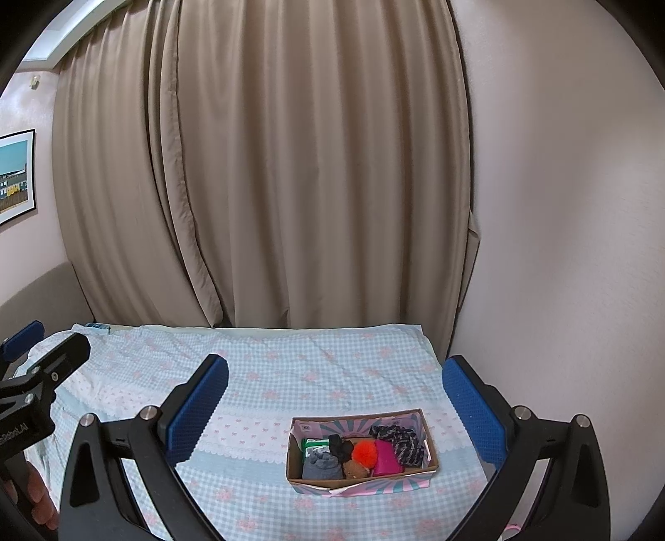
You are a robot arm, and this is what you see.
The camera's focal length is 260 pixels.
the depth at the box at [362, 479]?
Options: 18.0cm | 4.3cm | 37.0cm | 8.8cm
37.0cm
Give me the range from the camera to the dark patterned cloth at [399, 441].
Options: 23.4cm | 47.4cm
47.4cm
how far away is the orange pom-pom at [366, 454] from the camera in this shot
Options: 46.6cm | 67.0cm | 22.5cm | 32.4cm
46.6cm
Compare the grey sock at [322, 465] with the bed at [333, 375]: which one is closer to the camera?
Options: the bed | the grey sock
the grey sock
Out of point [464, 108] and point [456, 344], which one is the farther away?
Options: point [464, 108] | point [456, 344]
point [456, 344]
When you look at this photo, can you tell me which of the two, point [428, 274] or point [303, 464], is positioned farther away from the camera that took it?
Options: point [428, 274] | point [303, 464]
point [428, 274]
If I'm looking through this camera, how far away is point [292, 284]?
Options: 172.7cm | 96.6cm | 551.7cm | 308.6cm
96.6cm
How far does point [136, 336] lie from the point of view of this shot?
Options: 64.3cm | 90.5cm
90.5cm
